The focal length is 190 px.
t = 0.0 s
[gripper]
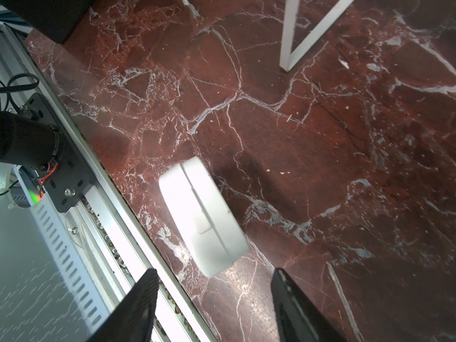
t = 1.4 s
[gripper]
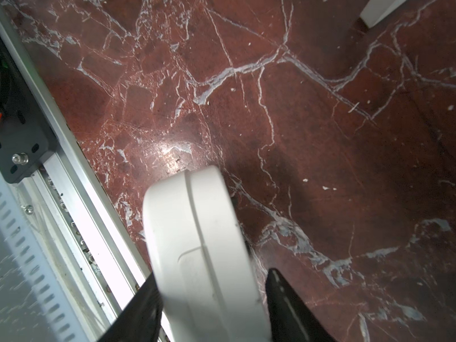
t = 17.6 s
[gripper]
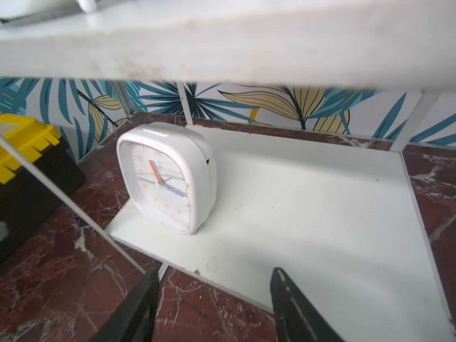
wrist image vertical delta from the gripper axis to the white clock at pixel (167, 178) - 0.3 centimetres up
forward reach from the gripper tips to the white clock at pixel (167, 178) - 8.9 centimetres
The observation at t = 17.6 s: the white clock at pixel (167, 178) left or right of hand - Left
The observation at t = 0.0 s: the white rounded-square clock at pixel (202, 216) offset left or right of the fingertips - 0.9 centimetres to the left
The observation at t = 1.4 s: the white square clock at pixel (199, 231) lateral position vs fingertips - 0.6 centimetres to the left
